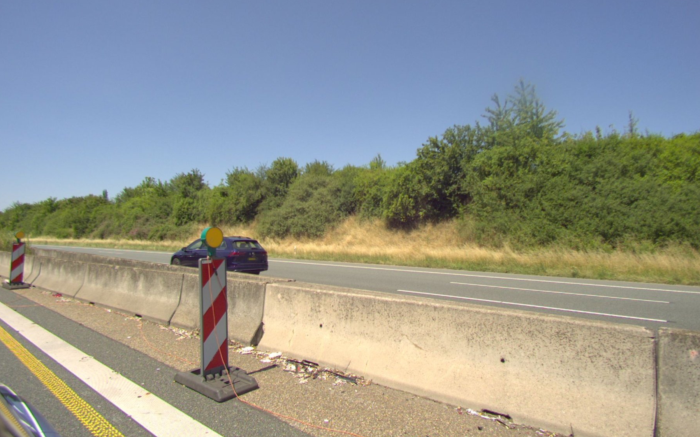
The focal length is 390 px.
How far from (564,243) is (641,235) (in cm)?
330

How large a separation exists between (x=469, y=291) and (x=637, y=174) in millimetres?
16839

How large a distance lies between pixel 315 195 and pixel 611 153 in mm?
24087

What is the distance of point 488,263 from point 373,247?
35.8 feet

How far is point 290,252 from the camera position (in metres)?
10.8

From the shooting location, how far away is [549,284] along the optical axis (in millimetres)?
14428

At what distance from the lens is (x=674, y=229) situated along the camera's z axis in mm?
18982

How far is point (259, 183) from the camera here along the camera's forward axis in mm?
45346

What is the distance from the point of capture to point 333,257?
11.4 meters

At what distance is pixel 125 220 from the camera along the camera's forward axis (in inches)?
2431

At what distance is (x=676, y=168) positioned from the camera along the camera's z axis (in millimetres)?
21147

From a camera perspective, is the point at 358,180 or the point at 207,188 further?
the point at 207,188

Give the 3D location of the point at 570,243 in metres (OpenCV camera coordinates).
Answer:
(11.43, 1.24, 20.52)

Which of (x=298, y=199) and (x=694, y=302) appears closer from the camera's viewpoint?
(x=694, y=302)

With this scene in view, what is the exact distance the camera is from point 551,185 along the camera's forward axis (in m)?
23.8

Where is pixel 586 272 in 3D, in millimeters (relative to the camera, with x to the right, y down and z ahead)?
(10500, 2364, 17543)

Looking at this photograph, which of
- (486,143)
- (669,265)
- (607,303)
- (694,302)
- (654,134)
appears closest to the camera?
(607,303)

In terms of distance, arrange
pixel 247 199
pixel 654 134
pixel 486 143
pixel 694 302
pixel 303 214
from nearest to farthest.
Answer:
pixel 694 302 < pixel 654 134 < pixel 486 143 < pixel 303 214 < pixel 247 199

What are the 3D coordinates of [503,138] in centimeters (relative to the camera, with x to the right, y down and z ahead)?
(1012, -510, 2597)

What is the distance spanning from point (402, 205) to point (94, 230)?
215 ft

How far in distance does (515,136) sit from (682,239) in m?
11.1

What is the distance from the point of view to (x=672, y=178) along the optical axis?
20969 mm

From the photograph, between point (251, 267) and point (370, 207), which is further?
point (370, 207)
